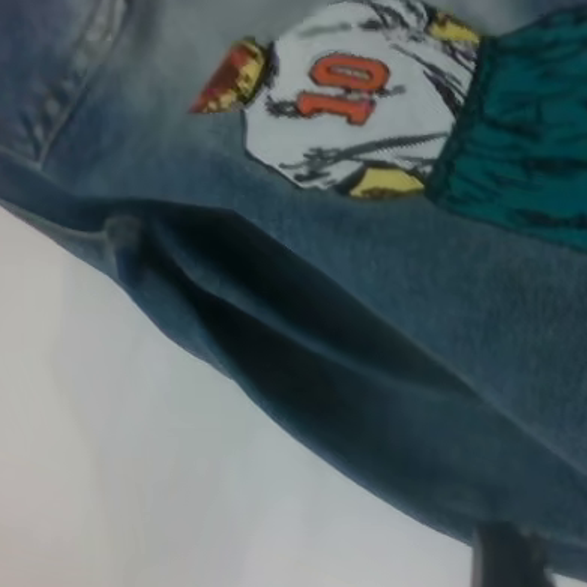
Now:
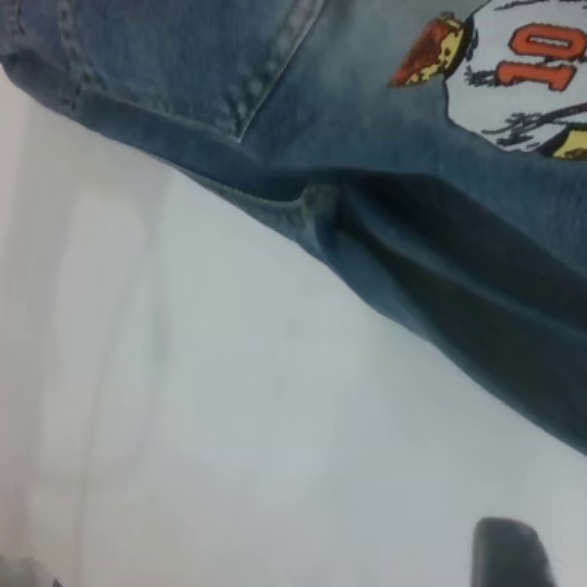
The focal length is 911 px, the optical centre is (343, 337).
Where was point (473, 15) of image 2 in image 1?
[275, 41]
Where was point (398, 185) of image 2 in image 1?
[205, 218]
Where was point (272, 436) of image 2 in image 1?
[89, 482]
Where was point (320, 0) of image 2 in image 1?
[118, 17]
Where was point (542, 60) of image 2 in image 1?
[342, 92]
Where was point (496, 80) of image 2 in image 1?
[296, 111]
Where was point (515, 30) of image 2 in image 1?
[317, 59]
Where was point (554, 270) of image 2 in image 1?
[362, 313]
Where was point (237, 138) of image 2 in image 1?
[37, 163]
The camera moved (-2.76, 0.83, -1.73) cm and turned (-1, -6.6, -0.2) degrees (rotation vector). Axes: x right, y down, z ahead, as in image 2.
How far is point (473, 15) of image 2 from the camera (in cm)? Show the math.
Same point in image 1: (275, 41)
Lens distortion: small
With the camera's turn undone = (275, 41) rotated by (1, 6.6, 0.2) degrees = (381, 24)
Disparity in x = 381 - 473 = -92 px
Pixels from centre = 381 - 343 = 38 px
Depth = (focal length * move right - pixels from centre * move ahead) / disparity = (911 * (-2.76) - 38 * (-1.73)) / (-92) = (-2514.36 - (-65.74)) / (-92) = -2448.62 / (-92) = 26.6 cm
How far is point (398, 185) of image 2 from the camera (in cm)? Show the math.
Same point in image 1: (205, 218)
Lens distortion: small
With the camera's turn undone = (205, 218) rotated by (1, 6.6, 0.2) degrees = (311, 203)
Disparity in x = 311 - 398 = -87 px
Pixels from centre = 311 - 343 = -32 px
Depth = (focal length * move right - pixels from centre * move ahead) / disparity = (911 * (-2.76) - (-32) * (-1.73)) / (-87) = (-2514.36 - 55.36) / (-87) = -2569.72 / (-87) = 29.5 cm
